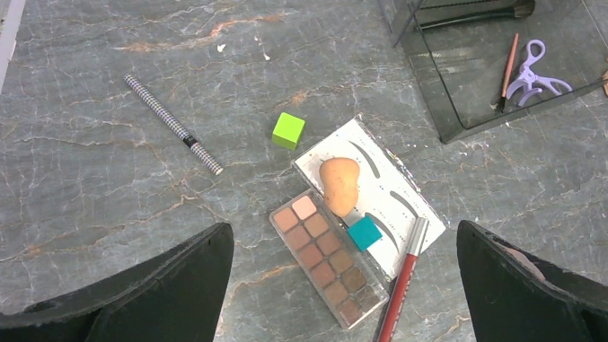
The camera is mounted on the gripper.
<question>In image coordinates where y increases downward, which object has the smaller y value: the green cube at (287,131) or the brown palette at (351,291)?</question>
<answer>the green cube</answer>
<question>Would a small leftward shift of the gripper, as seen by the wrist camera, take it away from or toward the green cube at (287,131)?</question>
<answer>toward</answer>
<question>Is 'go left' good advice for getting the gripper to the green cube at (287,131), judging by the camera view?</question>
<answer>yes</answer>
